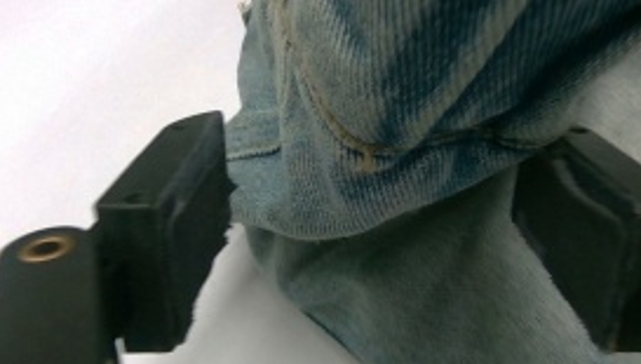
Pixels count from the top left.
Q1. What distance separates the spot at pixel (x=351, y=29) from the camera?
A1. Somewhere near 2.9 inches.

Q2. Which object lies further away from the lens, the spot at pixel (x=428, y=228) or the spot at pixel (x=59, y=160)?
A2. The spot at pixel (x=59, y=160), by depth.

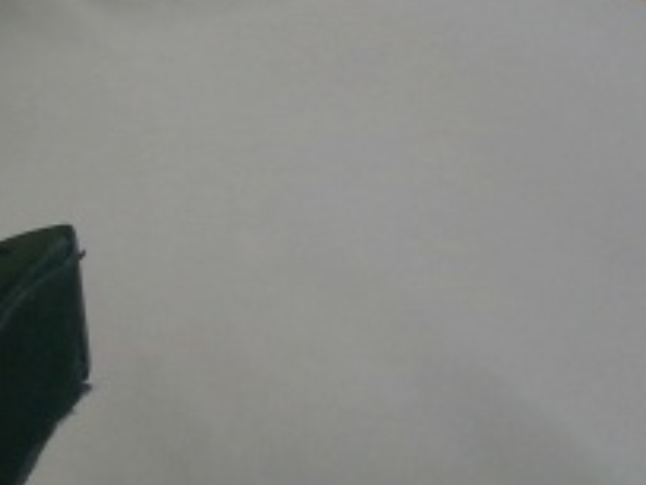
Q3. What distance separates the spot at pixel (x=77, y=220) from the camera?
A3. Somewhere near 8.0 inches.

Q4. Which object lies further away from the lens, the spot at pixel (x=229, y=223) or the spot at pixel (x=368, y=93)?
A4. The spot at pixel (x=368, y=93), by depth.

